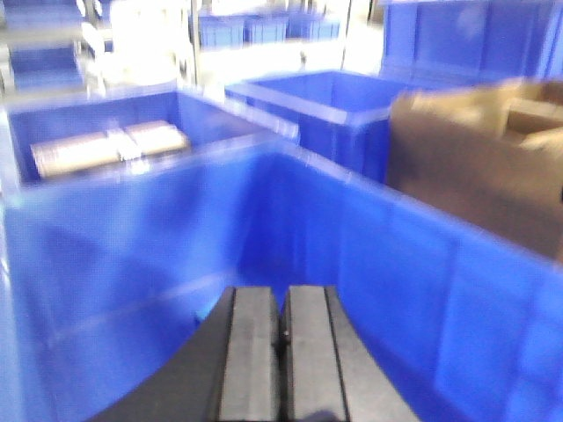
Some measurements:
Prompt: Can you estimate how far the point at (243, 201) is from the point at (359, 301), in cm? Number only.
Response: 19.0

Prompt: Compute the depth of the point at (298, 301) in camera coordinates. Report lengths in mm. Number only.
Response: 106

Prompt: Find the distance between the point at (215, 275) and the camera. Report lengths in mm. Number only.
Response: 574

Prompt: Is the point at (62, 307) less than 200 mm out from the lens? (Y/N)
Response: N

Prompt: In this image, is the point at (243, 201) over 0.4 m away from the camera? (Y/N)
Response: Y

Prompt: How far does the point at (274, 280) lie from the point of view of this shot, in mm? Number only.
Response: 566

